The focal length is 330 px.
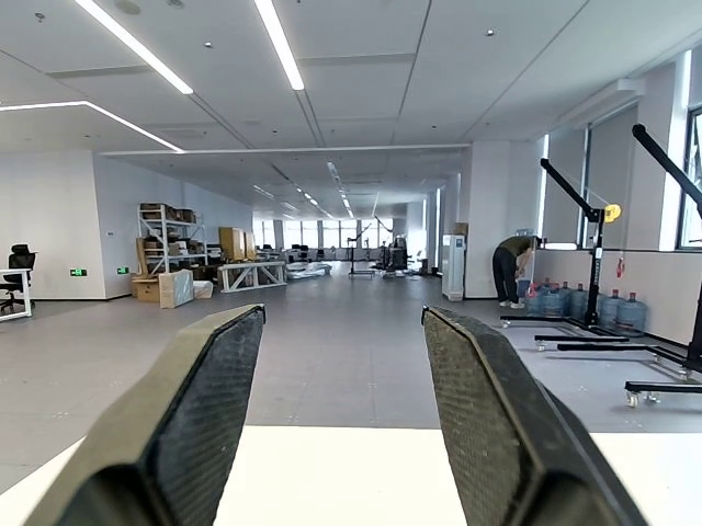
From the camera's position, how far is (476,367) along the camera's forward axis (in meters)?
0.067

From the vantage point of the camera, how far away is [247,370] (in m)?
0.090

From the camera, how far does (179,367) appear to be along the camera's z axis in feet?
0.207

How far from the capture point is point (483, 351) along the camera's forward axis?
68 mm

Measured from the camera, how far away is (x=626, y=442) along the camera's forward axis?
0.472 meters

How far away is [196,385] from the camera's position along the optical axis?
6.3 centimetres

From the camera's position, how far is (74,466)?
0.175 ft

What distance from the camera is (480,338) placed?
72 mm
